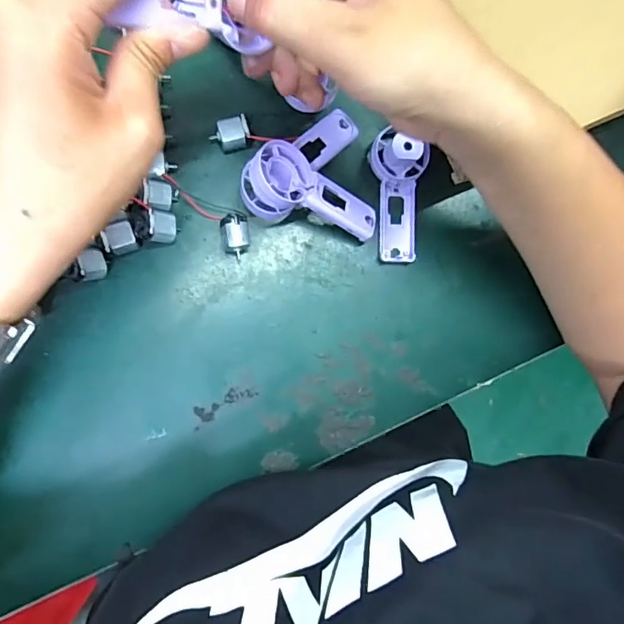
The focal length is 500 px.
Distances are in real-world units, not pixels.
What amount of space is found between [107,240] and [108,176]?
12.8 cm

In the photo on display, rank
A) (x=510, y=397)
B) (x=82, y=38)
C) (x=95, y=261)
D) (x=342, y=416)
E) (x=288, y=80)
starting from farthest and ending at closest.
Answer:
(x=510, y=397), (x=342, y=416), (x=95, y=261), (x=288, y=80), (x=82, y=38)

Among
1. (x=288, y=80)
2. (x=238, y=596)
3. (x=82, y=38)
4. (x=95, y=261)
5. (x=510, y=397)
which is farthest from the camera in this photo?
(x=510, y=397)

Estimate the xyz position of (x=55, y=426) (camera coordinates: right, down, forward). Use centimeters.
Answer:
(-16.6, 7.4, 32.5)

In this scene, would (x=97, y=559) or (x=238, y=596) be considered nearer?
(x=238, y=596)

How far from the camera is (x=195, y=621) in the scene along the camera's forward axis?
227 mm

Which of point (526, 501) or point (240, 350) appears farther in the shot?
point (240, 350)

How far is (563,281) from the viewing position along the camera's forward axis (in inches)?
12.24

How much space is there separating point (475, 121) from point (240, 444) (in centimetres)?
24.0

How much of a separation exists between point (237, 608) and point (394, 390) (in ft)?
0.57

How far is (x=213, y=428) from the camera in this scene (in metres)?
0.34

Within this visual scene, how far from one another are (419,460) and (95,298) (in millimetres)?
249

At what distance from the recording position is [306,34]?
210 millimetres

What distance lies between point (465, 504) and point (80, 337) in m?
0.26

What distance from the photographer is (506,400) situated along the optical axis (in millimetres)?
1089

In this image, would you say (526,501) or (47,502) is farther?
(47,502)

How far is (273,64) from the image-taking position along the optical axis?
0.883 feet

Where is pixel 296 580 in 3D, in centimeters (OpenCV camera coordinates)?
(-0.8, 14.0, 26.2)

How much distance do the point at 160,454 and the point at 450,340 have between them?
0.706 ft

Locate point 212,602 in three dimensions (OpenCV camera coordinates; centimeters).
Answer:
(-4.8, 13.9, 24.0)

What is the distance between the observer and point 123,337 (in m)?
0.34

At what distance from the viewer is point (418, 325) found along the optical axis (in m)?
0.36

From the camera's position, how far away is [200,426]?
334 mm
